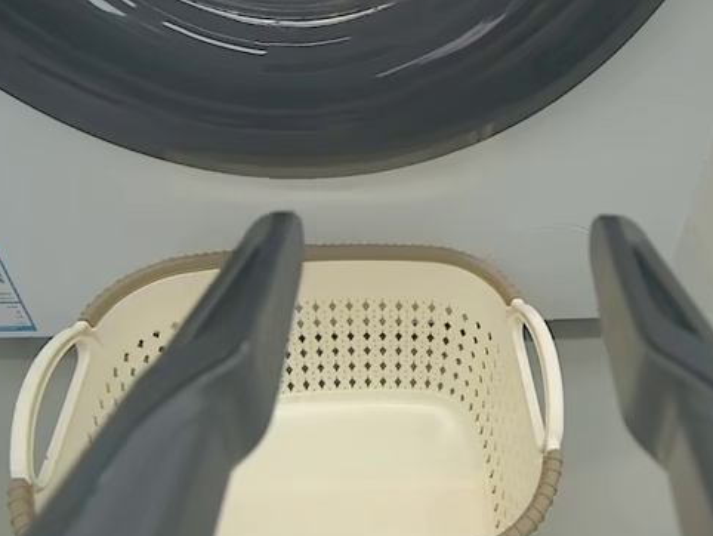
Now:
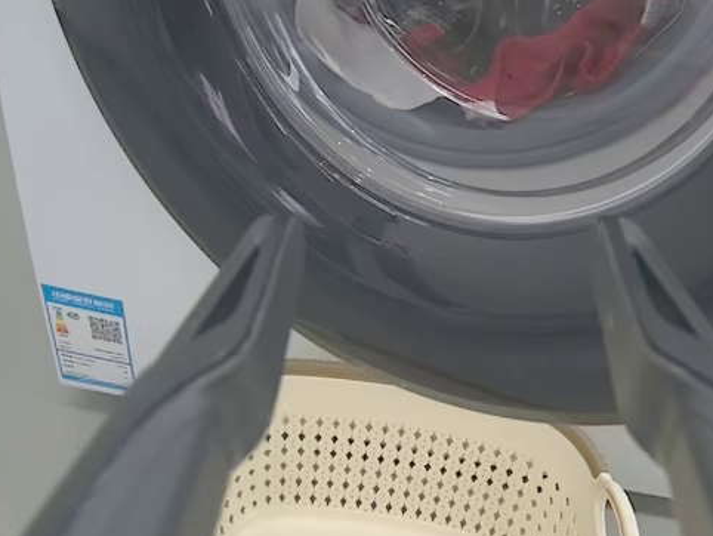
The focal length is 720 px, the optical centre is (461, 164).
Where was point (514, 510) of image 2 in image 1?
[443, 358]
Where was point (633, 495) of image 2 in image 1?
[551, 321]
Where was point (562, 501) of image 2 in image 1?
[485, 337]
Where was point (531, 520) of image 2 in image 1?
[462, 363]
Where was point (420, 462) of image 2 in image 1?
[344, 334]
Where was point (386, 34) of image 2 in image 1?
out of view
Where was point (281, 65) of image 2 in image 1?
out of view
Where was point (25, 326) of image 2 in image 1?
out of view
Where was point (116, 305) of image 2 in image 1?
out of view
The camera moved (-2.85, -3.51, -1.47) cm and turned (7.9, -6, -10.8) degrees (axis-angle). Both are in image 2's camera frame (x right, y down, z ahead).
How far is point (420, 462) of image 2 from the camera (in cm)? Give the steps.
Match in image 1: (344, 334)
Lens distortion: small
Without the rotation = (344, 334) rotated by (-7.9, 6, 10.8) degrees = (377, 420)
Parallax in x = 377 - 420 = -43 px
Pixels from centre = 377 - 461 = -84 px
Depth = (focal length * move right - pixels from centre * move ahead) / parallax = (720 * (-2.85) - (-84) * (-1.47)) / (-43) = (-2052 - 123.48) / (-43) = -2175.48 / (-43) = 50.6 cm
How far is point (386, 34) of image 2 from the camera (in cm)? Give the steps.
Match in image 1: out of view, so can't triangulate
Estimated depth ~ 43.2 cm
